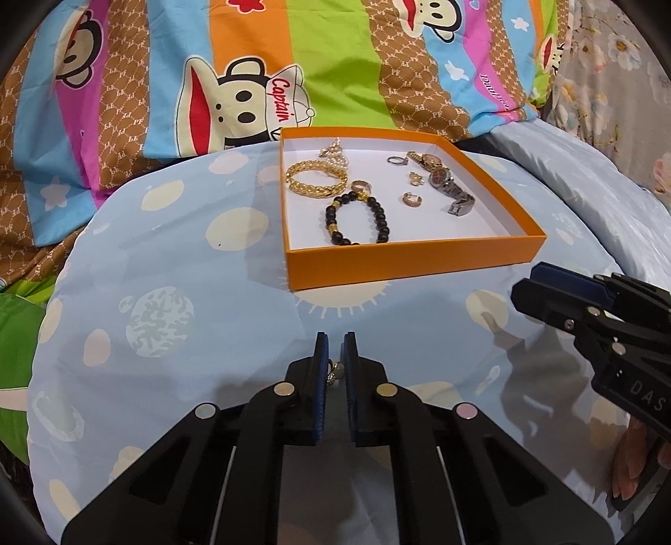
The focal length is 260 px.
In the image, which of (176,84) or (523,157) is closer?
(176,84)

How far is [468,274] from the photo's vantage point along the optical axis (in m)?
0.166

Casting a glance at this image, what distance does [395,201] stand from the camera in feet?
0.727

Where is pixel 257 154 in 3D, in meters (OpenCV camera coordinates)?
(-0.091, -0.138, 0.269)

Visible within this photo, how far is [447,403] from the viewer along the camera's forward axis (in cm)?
11.0

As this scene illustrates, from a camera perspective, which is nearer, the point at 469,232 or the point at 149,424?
the point at 149,424

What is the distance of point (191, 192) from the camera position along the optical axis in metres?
0.217

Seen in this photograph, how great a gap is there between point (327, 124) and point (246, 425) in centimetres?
41.0

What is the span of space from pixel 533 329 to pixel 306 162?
0.816ft

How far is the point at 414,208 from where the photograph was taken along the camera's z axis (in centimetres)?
21.8

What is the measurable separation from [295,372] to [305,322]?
0.155 ft

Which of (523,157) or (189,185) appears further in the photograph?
(523,157)

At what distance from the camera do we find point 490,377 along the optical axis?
118 mm

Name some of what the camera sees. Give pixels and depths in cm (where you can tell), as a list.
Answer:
- black bead bracelet (359, 218)
- plain blue pillow (596, 176)
- pale blue sheet (176, 260): 16.2 cm
- silver ring (395, 160)
- gold braided bangle (315, 181)
- striped cartoon-monkey quilt (235, 84): 27.8 cm

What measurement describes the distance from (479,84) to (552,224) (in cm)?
43.8

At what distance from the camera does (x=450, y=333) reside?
0.136m

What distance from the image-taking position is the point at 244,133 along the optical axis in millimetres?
310

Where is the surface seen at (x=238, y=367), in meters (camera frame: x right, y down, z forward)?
(-0.050, 0.049, 0.119)
